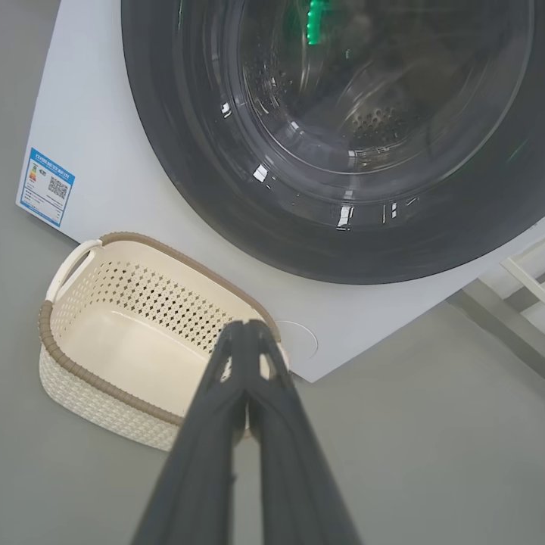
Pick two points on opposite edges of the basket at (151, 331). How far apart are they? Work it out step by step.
Actual size ~ 23.3 cm
Edge pixels: (94, 423), (195, 262)
Size in the image = sqrt((195 - 94)**2 + (423 - 262)**2) = 190 px
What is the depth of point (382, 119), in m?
0.412
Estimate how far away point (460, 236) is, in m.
0.395
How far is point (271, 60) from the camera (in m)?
0.404
